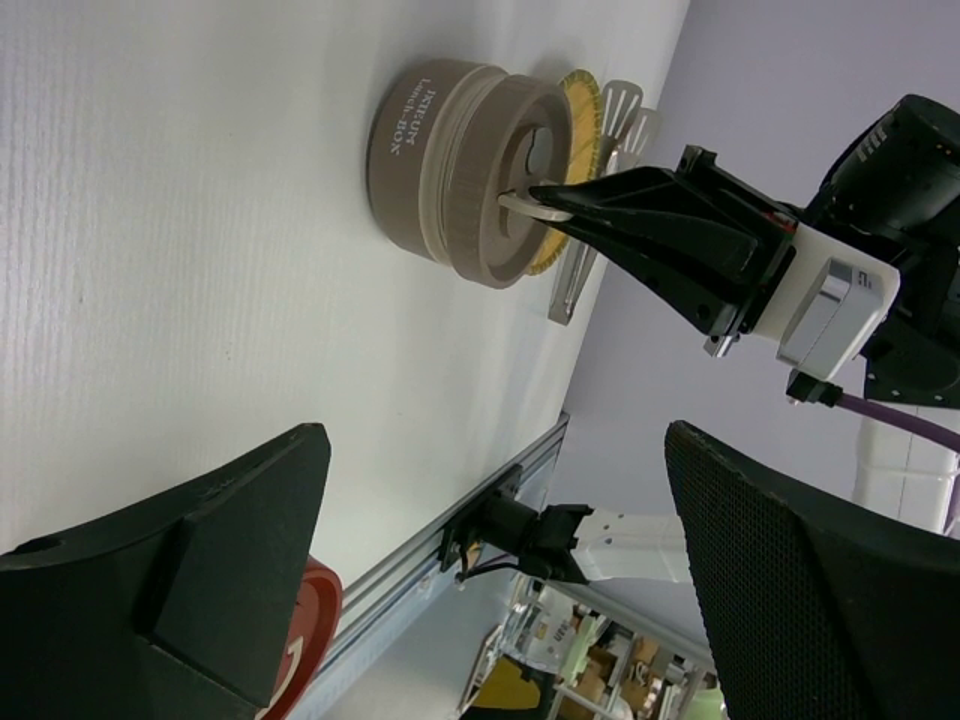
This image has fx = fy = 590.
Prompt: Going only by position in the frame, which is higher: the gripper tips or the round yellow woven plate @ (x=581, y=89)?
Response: The round yellow woven plate @ (x=581, y=89) is higher in the frame.

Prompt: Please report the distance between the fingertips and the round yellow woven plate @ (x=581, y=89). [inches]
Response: It's 17.3 inches.

